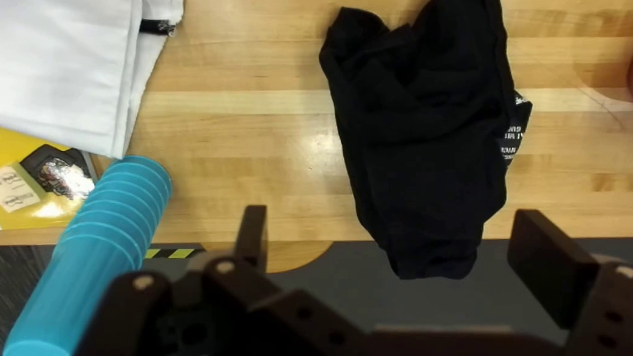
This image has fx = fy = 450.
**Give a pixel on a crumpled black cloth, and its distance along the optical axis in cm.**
<424, 141>, 35.8 cm

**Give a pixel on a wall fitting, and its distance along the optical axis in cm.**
I can't spot any wall fitting.

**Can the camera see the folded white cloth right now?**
Yes

